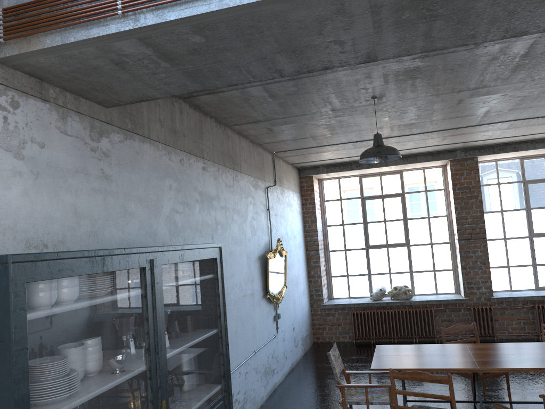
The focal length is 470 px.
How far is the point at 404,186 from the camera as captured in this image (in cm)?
1086

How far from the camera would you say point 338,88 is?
17.1 ft

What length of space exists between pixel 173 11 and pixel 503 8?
5.81ft

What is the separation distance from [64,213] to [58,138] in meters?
0.50

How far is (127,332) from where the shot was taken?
9.04 feet

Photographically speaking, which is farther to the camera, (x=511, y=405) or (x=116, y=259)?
(x=511, y=405)

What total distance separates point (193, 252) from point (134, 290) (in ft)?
2.72

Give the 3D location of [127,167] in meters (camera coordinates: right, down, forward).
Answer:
(-1.21, -0.31, 3.95)

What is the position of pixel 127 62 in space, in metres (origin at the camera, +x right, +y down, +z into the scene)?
(-0.89, -0.87, 2.89)

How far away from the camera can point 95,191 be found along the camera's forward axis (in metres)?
3.50

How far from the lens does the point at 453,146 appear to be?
9.45m

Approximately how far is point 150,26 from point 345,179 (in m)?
9.12

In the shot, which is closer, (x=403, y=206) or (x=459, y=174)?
(x=459, y=174)

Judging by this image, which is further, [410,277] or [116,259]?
[410,277]

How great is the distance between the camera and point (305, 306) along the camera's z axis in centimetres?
999

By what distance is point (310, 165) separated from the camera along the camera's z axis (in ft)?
34.4

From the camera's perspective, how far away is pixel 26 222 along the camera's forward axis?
2.84 m

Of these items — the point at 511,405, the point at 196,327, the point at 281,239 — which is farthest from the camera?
the point at 281,239

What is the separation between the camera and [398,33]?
2.78m

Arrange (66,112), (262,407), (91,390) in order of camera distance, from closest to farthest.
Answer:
(91,390) < (66,112) < (262,407)

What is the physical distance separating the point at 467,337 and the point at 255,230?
17.7 ft

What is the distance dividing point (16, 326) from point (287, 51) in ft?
6.85

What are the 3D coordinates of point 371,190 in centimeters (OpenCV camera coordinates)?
(233, -32, 1107)
